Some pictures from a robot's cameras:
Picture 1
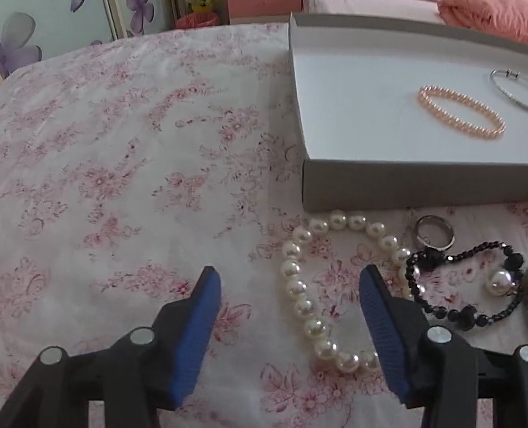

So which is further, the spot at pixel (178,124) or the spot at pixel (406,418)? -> the spot at pixel (178,124)
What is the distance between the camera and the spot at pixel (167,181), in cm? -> 18.1 cm
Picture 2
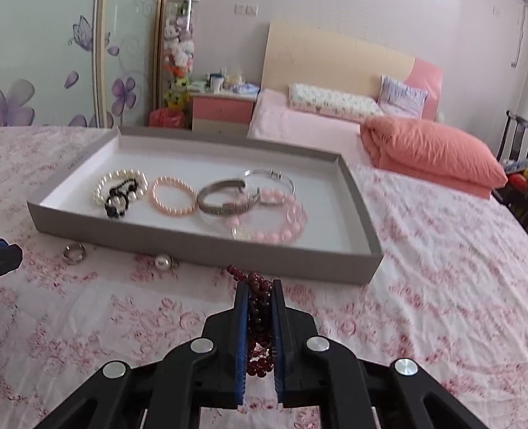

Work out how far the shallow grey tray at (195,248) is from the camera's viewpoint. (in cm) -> 21.3 cm
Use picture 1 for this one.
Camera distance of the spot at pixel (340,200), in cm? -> 15.1 cm
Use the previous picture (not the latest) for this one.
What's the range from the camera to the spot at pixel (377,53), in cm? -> 26.3 cm
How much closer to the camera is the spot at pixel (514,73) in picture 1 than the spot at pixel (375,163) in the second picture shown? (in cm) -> 99.5 cm
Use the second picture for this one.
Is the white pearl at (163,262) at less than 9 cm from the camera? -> no
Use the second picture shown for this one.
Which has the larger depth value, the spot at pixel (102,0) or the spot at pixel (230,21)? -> the spot at pixel (230,21)
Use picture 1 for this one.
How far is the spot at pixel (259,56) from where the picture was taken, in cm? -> 27.3 cm
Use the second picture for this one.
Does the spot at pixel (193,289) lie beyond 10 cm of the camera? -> yes
